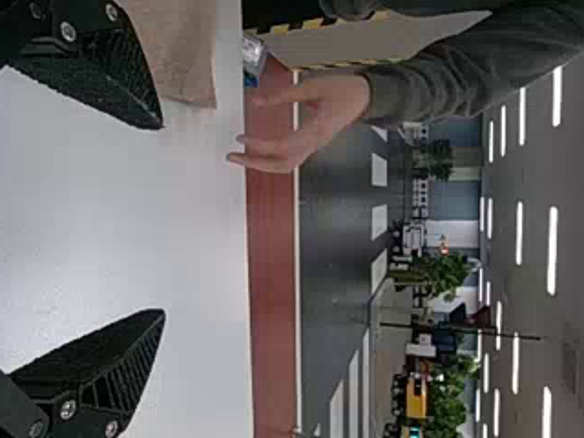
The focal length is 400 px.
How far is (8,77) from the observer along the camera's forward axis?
253 mm

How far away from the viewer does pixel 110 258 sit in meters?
0.330

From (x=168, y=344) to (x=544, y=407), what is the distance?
23.609 feet

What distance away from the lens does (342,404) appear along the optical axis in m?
4.555

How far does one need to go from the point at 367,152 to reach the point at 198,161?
5878mm

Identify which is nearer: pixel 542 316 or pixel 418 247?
pixel 542 316

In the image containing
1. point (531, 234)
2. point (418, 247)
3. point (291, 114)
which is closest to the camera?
point (291, 114)

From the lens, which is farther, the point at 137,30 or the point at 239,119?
the point at 239,119

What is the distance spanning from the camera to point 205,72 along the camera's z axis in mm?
446

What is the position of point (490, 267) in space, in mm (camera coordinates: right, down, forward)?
(4876, 1190, 9439)

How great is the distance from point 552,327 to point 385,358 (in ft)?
9.936

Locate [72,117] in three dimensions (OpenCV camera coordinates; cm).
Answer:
(-15.9, -7.3, 29.5)

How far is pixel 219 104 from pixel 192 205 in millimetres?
133

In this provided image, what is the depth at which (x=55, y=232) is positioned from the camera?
284mm

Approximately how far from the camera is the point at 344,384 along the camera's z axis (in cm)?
464.1

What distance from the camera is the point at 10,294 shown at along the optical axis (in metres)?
0.256

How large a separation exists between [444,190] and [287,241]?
7858 millimetres

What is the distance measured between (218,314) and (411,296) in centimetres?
947.3

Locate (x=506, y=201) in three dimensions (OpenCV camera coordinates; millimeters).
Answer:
(4901, -397, 8728)

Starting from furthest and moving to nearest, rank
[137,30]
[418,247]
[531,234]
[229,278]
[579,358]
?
[418,247] > [531,234] > [579,358] > [229,278] > [137,30]

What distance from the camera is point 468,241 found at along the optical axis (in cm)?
966.7

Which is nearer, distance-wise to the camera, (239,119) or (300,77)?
(239,119)

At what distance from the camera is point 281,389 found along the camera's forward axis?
3.015m
